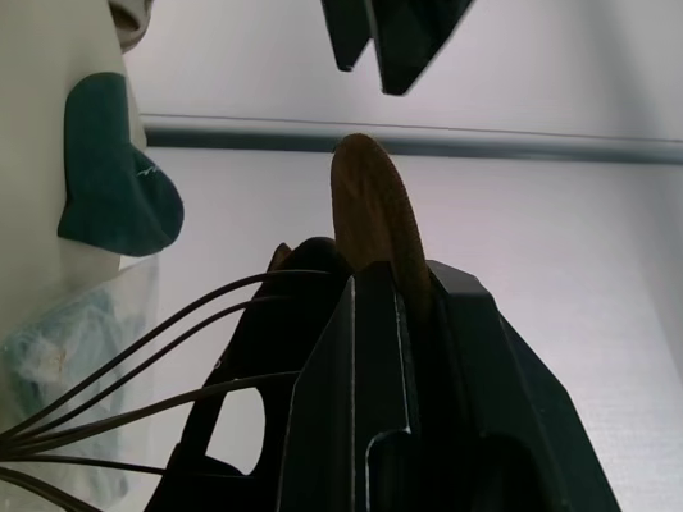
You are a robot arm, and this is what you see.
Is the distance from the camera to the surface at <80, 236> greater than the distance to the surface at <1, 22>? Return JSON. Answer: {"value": true}
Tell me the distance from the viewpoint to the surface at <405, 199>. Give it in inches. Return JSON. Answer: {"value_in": 3}
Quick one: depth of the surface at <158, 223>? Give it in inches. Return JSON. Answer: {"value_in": 19}
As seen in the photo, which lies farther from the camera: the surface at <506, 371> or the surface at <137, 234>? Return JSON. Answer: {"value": "surface at <137, 234>"}
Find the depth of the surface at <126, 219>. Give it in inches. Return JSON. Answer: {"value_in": 18}
